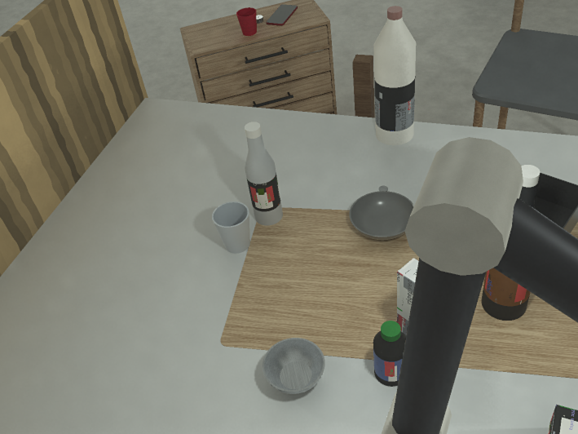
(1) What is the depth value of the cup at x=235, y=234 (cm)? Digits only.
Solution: 124.3
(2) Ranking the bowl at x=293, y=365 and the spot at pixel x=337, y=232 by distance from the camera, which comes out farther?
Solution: spot at pixel x=337, y=232
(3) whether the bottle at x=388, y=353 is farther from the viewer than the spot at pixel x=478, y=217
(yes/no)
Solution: yes
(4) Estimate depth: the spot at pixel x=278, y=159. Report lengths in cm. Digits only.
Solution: 149.6
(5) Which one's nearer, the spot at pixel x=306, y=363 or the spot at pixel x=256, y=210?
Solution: spot at pixel x=306, y=363
